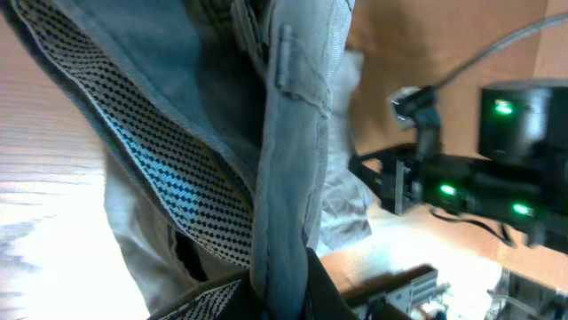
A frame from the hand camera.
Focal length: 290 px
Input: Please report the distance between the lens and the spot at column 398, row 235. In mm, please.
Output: 536
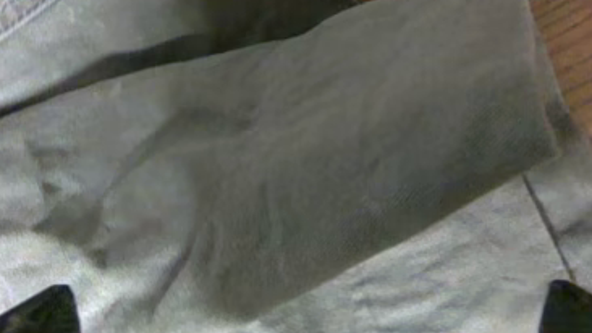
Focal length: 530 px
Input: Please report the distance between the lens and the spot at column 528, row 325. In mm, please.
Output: 160
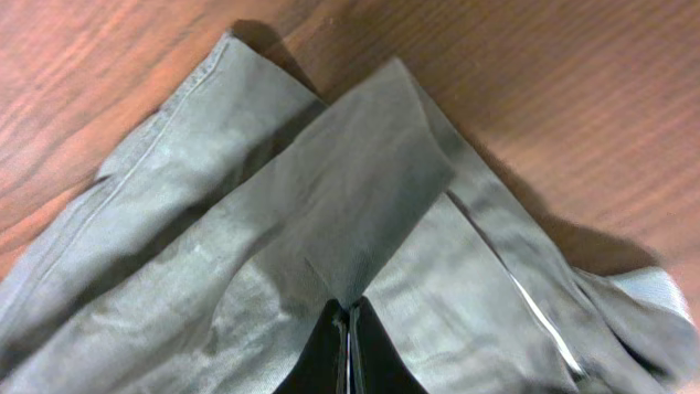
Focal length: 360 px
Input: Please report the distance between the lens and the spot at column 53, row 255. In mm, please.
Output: 218
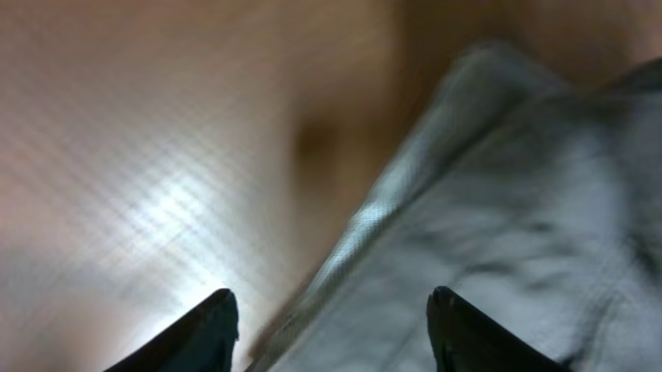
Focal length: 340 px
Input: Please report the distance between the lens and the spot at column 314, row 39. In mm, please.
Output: 136
